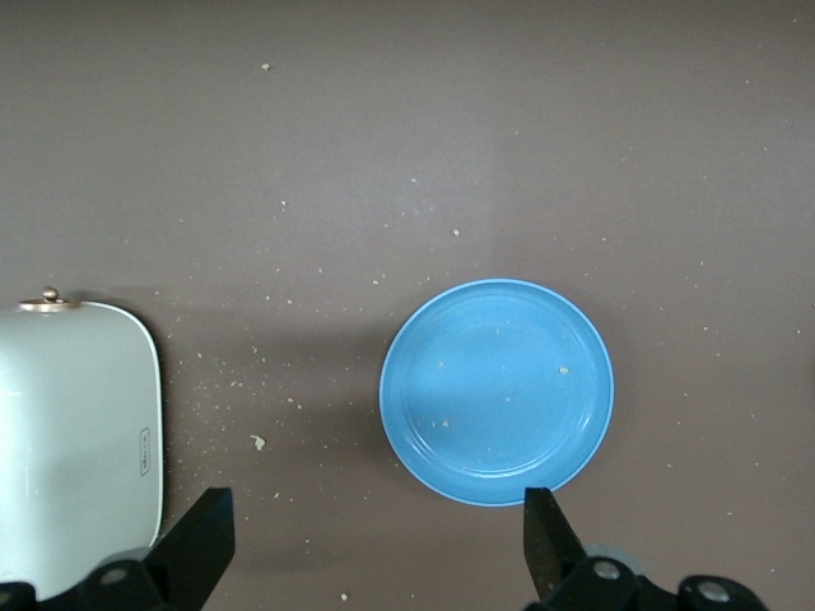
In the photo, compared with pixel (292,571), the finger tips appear higher.
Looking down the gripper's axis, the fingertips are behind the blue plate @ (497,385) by 0.269 meters.
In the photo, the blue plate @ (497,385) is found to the right of the gripper.
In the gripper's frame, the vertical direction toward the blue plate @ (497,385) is down.
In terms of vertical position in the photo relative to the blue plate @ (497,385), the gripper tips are further down.
